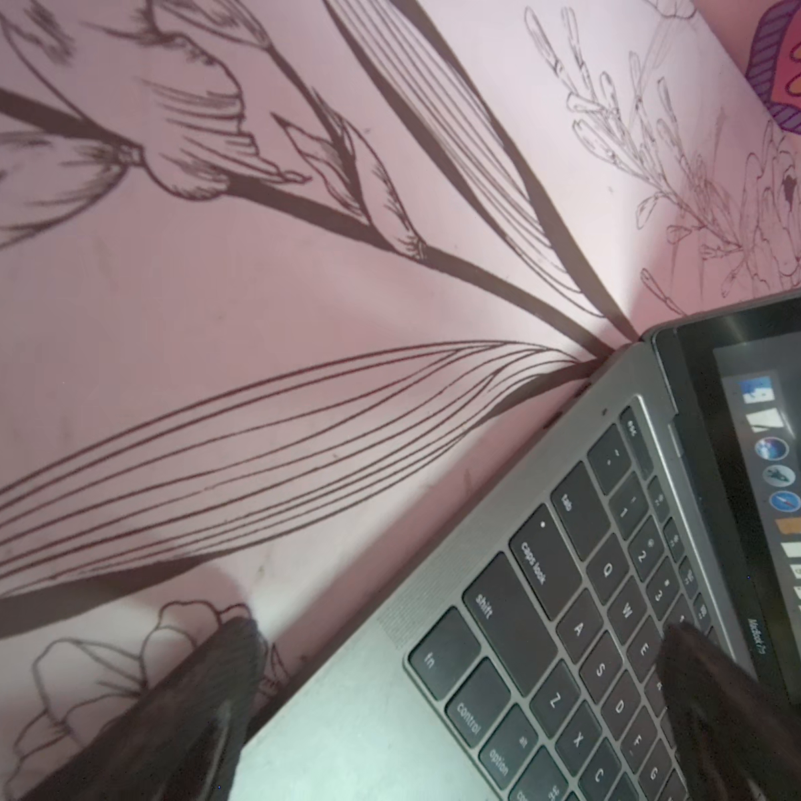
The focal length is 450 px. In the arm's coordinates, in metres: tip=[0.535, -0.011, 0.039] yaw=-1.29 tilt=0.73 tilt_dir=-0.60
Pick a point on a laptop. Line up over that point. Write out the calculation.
Laptop: pixel (355, 721)
Spot straight below the gripper: (421, 610)
Offset right in the image ≈ -0.017 m
Offset up in the image ≈ -0.019 m
Image right, in the arm's axes = (cos(yaw), sin(yaw)) = (cos(-1.29), sin(-1.29)) = (0.277, -0.961)
Image up, in the arm's axes = (-sin(yaw), cos(yaw)) = (0.961, 0.277)
Move = offset right * image right + offset up * image up = -0.017 * (0.277, -0.961) + (-0.019) * (0.961, 0.277) = (-0.023, 0.011) m
Target = tip + move = (0.535, -0.011) + (-0.023, 0.011) = (0.512, 0.000) m
Length of the move = sqrt((-0.023)^2 + 0.011^2) = 0.025 m
Lined up already (within 0.02 m)? 0.025 >= 0.02, so no
